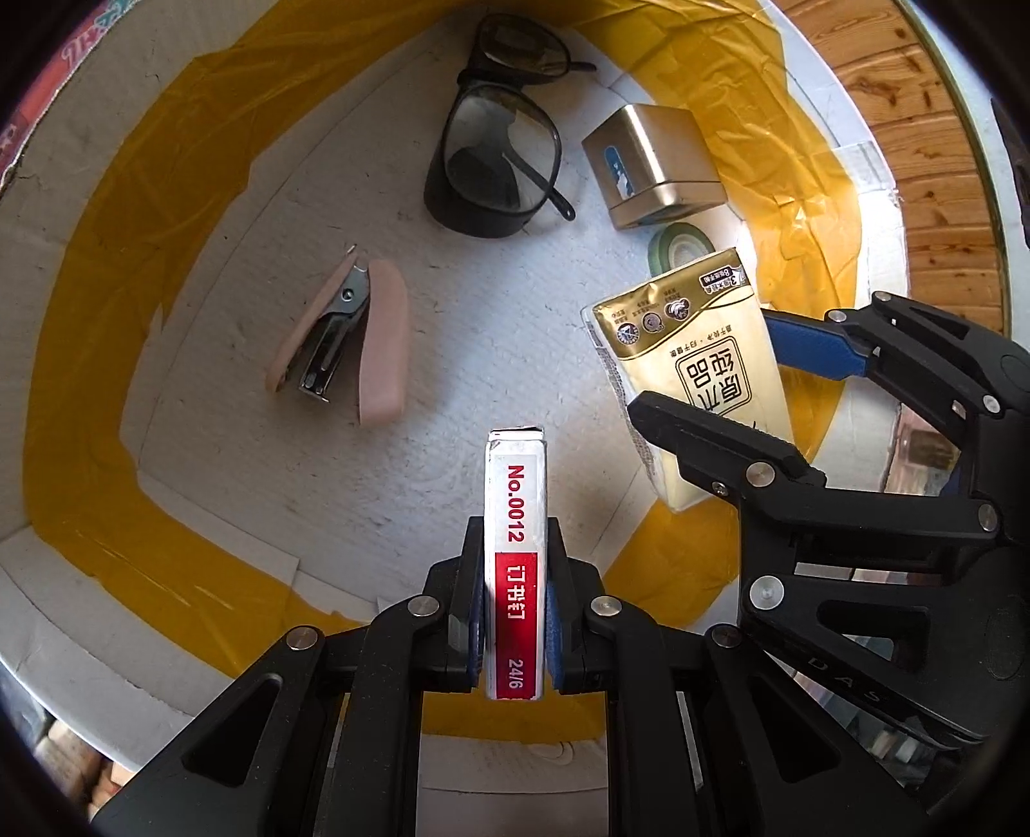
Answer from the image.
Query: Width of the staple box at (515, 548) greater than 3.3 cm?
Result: No
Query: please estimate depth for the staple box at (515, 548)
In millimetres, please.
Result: Approx. 88 mm
